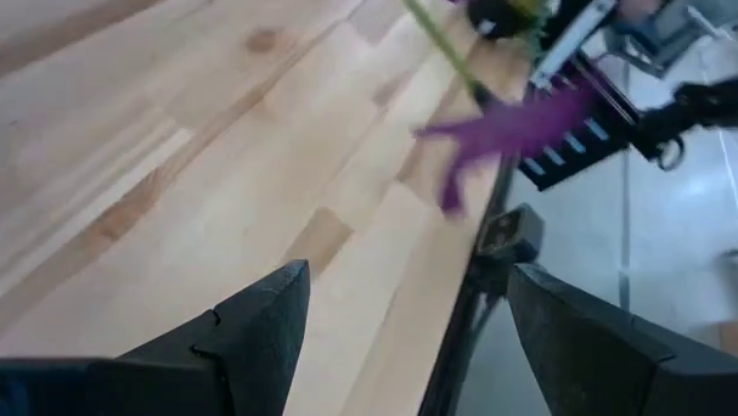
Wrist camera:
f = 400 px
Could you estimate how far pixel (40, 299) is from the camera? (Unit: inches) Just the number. 7
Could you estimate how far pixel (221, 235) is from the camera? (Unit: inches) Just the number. 10
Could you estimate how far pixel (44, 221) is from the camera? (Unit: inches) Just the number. 8
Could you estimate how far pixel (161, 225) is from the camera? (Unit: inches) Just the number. 9
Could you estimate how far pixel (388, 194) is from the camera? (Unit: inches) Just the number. 13
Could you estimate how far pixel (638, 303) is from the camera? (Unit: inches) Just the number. 90
